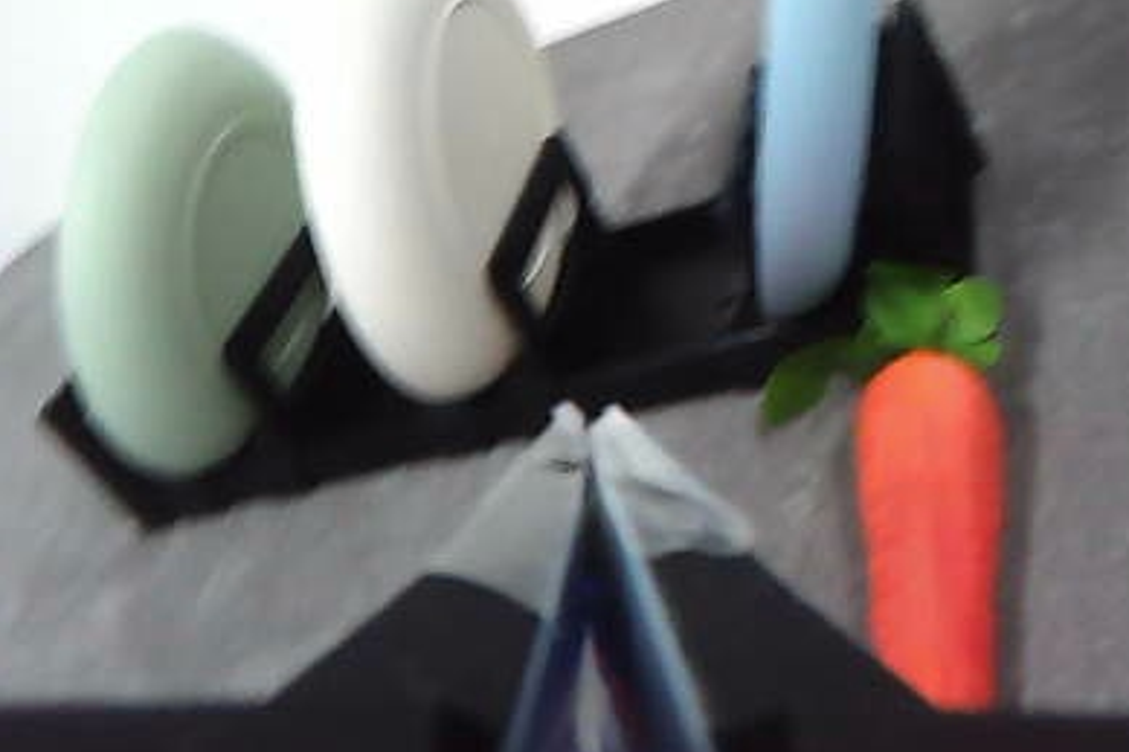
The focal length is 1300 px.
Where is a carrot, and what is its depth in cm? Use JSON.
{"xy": [927, 434], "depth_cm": 36.5}
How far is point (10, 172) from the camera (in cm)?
105.9
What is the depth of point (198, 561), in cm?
56.5
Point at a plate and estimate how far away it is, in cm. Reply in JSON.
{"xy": [184, 210], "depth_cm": 52.8}
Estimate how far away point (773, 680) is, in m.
0.082
